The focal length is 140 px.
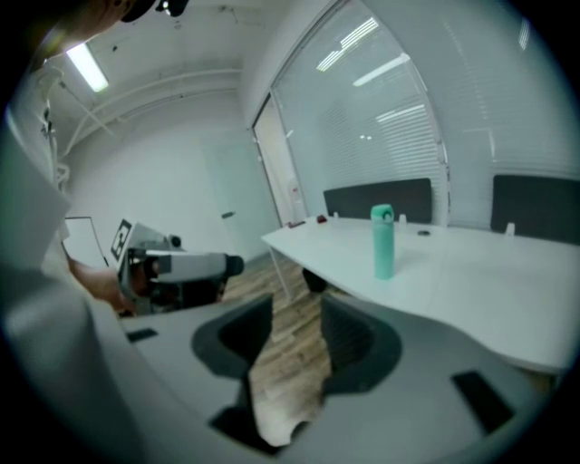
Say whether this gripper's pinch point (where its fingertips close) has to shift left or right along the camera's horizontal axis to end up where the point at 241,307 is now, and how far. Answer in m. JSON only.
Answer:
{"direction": "left", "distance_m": 0.025}

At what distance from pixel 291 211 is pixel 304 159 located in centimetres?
149.6

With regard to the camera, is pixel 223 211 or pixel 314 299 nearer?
pixel 314 299

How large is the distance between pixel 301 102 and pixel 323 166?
2.122ft

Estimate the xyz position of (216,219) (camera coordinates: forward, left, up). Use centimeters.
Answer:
(200.3, 120.9, 14.0)

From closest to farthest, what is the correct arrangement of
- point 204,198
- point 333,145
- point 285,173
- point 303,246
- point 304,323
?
point 303,246 < point 333,145 < point 304,323 < point 204,198 < point 285,173

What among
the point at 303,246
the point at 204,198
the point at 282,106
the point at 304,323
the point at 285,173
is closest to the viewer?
the point at 303,246

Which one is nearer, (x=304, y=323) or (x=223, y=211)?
(x=304, y=323)

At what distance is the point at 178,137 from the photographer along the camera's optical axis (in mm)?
1607

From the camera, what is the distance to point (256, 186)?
219.1 centimetres

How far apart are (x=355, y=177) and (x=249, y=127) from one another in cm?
216.8

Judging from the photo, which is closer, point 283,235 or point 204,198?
point 283,235

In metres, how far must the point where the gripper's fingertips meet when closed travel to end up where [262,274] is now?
2.079

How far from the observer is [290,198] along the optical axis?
255.9 cm

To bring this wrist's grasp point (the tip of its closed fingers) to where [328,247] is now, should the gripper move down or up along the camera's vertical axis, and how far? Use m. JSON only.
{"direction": "down", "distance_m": 0.046}

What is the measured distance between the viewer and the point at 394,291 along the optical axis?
0.311 m

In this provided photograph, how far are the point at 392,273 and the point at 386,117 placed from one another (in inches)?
31.44

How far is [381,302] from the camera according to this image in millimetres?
297

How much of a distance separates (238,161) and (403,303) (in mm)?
2480

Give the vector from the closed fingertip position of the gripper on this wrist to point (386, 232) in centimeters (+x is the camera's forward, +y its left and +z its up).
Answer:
(21.9, -26.2, 4.2)

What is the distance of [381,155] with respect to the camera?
2.171ft

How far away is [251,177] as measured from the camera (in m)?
2.145

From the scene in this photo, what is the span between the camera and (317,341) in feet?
2.843

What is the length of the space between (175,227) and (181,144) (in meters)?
1.352

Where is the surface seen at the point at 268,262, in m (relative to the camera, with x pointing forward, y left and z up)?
(2.358, 0.416, -0.601)

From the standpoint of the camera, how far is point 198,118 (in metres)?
1.699

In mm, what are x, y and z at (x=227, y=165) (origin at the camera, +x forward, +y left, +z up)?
(1965, 1051, 1020)
